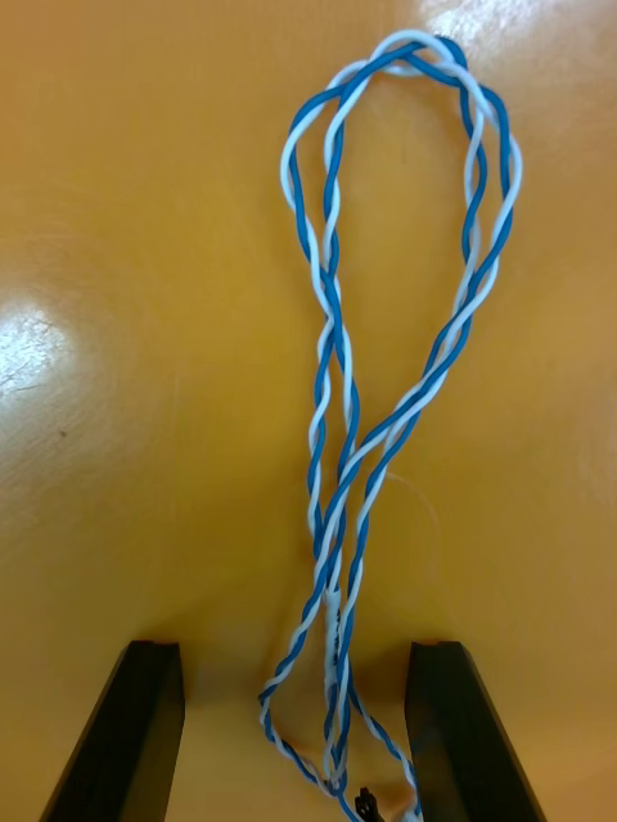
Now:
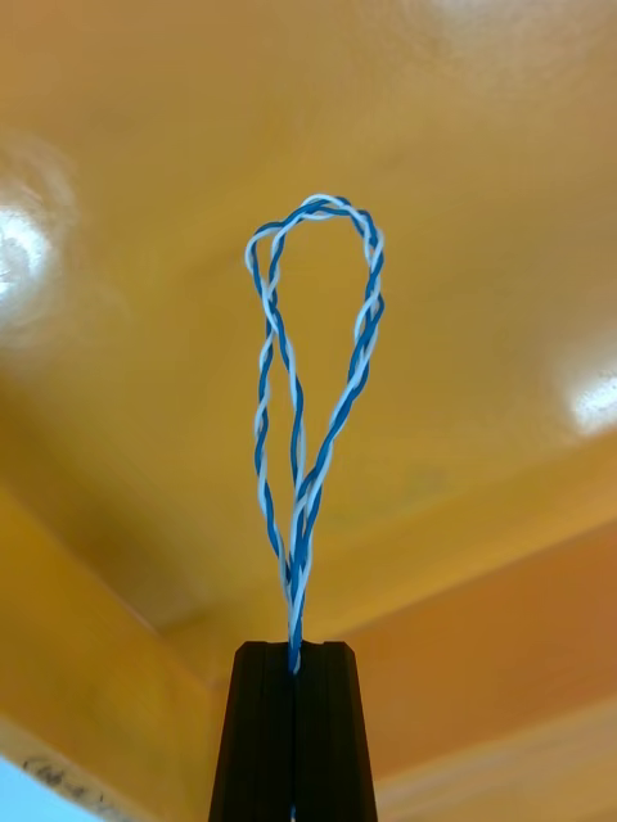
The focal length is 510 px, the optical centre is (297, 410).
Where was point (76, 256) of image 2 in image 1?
out of view
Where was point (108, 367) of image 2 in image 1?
out of view
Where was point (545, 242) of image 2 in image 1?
out of view
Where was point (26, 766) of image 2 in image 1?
out of view
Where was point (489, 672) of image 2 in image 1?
out of view
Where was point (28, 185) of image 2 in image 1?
out of view
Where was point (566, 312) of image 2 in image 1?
out of view
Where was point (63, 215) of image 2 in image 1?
out of view
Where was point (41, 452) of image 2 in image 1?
out of view
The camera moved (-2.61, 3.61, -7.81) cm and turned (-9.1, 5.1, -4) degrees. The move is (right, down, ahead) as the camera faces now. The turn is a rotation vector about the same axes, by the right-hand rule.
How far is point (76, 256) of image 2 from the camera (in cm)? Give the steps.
In image 1: out of view, so can't triangulate
Estimated depth ≈ 15.6 cm
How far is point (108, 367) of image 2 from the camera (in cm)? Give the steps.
In image 1: out of view, so can't triangulate
Estimated depth ≈ 17.4 cm
